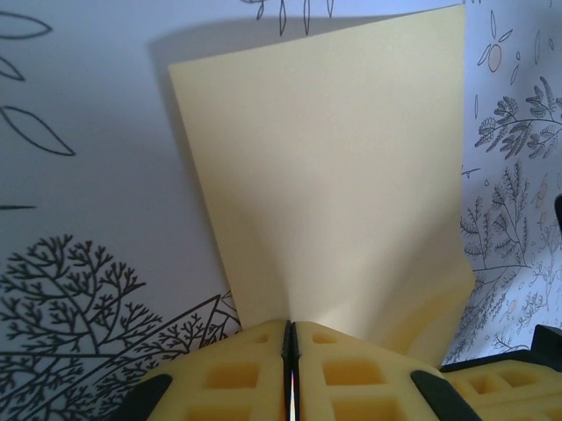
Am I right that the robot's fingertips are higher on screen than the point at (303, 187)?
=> no
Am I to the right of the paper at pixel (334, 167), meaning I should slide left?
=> no
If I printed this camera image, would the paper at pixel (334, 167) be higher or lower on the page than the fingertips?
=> higher
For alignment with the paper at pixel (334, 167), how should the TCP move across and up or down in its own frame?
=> 0.011 meters right, then 0.043 meters up
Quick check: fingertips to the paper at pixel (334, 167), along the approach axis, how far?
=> 0.016 meters
